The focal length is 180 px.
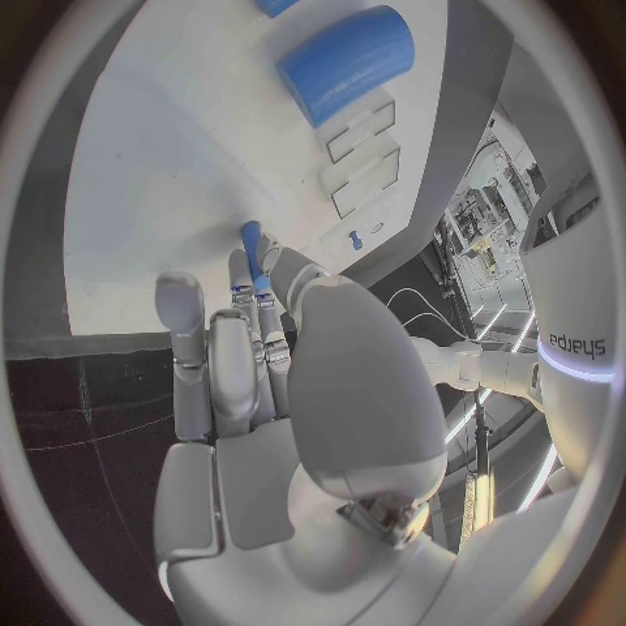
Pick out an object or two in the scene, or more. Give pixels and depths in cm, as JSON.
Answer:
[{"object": "small blue peg", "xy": [251, 252], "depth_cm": 12.6}]

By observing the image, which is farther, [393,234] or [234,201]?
[393,234]

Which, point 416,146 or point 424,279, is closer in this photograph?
point 416,146

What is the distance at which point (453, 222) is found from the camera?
209.0cm

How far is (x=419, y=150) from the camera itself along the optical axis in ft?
0.451

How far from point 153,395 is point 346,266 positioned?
2.580 feet

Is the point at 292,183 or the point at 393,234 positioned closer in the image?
the point at 292,183

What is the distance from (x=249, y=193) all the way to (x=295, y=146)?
0.139ft

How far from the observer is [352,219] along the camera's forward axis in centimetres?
20.4

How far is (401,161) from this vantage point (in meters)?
0.143

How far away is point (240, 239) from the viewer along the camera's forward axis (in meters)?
0.150

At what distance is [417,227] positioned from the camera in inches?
14.23

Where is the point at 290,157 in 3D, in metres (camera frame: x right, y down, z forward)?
(-0.011, -0.086, 0.104)

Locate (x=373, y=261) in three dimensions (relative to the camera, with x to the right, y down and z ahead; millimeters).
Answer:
(172, -105, 427)

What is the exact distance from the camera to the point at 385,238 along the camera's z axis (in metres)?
0.314

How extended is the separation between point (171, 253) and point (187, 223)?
30mm

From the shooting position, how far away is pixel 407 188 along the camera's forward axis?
197mm

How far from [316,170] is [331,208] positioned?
0.173ft
